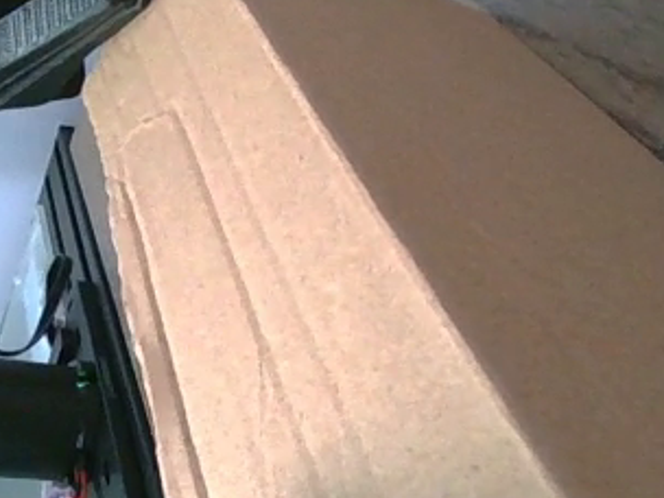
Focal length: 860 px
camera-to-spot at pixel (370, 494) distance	87mm
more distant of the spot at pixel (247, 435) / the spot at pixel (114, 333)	The spot at pixel (114, 333)
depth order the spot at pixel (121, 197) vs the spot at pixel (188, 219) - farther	The spot at pixel (121, 197)
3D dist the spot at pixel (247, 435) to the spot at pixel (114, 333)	374mm
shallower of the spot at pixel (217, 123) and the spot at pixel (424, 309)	The spot at pixel (424, 309)
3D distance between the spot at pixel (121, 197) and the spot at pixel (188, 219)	31mm
